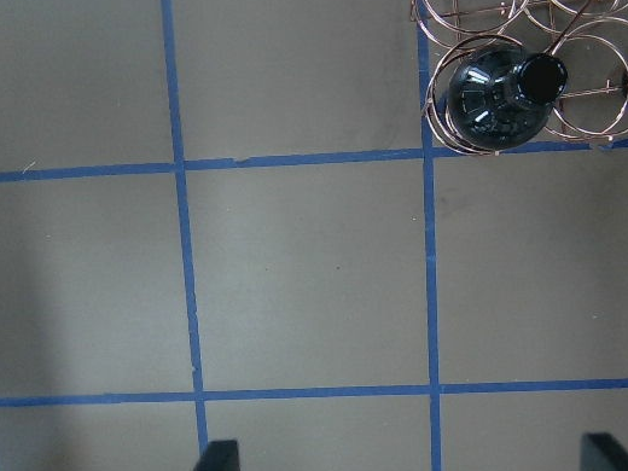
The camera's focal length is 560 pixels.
How far do the fingertips need to slide left or right to match up with the bottle near [492, 86]? (Unit: metres) Round it. Positive means right.
=> 0.07
How far should the end effector advance along its axis to be level with the bottle near [492, 86]? (Unit: metres) Round it.
=> 0.21
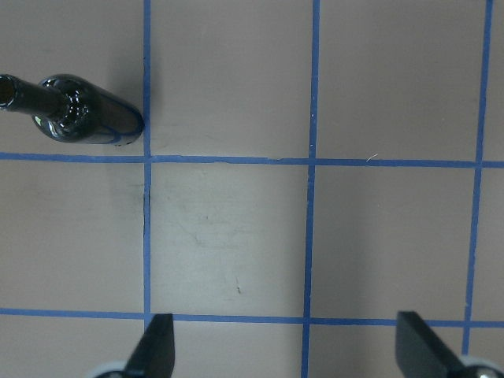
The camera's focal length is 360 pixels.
How far do the fingertips need to slide left or right to match up with the bottle? (Unit: metres) Round it. Use signs: + is right.
=> -0.19
How far should the end effector advance along its axis to be level with the bottle? (Unit: metres) Round it.
=> 0.22
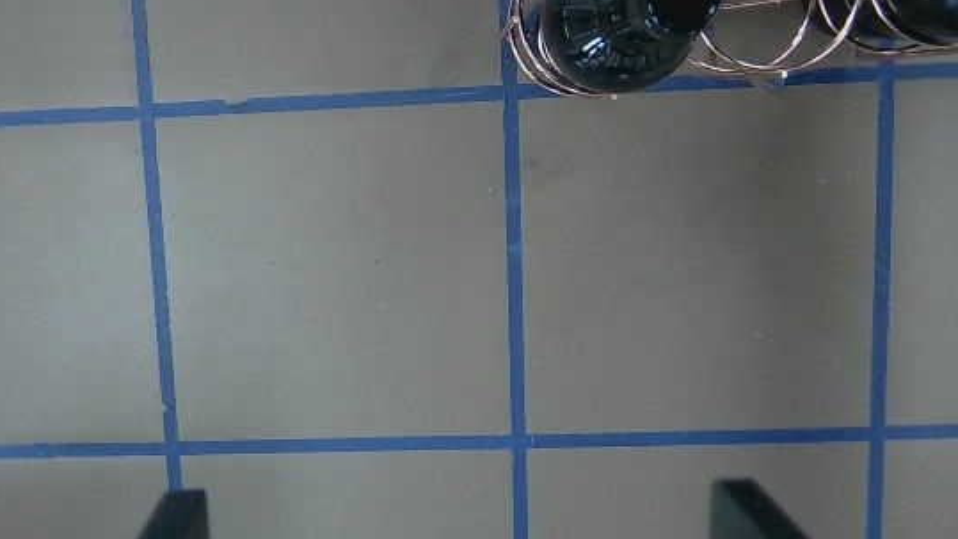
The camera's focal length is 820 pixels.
How far do the fingertips need to slide left or right to match up with the bottle near [621, 16]? (Unit: metres) Round it. Positive means right.
=> 0.08
How far should the end effector advance along its axis to be level with the bottle near [621, 16]? (Unit: metres) Round it.
=> 0.20
